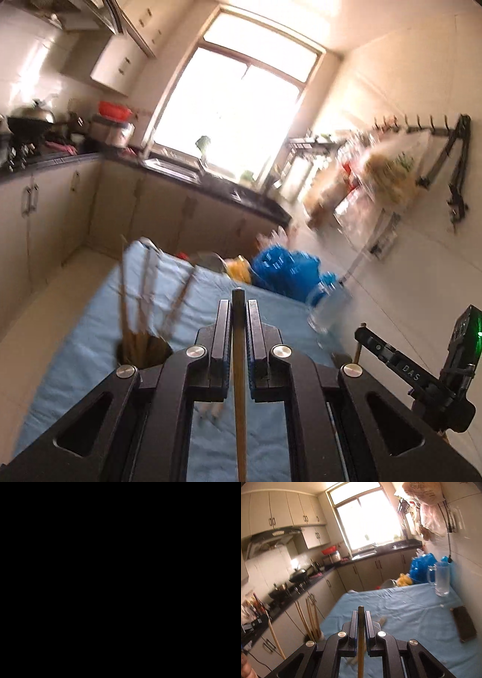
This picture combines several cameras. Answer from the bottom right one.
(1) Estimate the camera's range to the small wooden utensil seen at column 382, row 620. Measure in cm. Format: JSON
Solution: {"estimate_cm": 39.8}
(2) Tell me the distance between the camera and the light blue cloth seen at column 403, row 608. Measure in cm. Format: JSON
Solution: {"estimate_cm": 41.8}
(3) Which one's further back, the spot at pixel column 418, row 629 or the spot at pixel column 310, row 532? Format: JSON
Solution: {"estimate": "spot at pixel column 310, row 532"}
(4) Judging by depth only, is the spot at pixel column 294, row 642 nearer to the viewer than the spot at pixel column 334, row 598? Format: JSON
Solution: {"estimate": true}
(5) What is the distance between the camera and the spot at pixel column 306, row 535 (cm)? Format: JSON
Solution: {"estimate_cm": 147.7}
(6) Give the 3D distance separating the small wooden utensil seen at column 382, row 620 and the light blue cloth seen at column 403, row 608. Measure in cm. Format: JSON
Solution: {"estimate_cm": 11.1}
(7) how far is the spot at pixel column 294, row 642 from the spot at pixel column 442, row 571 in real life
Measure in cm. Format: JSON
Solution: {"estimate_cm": 132.7}
